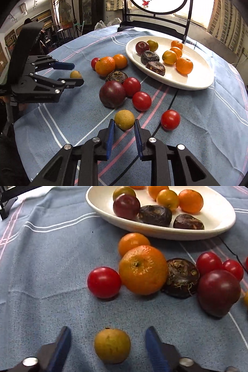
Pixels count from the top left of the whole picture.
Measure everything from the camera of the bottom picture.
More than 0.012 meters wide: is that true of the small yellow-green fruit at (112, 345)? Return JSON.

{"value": true}

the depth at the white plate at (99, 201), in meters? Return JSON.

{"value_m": 0.248}

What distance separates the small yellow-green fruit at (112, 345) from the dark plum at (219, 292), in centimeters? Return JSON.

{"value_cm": 9.3}

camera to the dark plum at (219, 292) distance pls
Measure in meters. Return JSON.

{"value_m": 0.111}

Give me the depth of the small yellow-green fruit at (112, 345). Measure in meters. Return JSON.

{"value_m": 0.106}

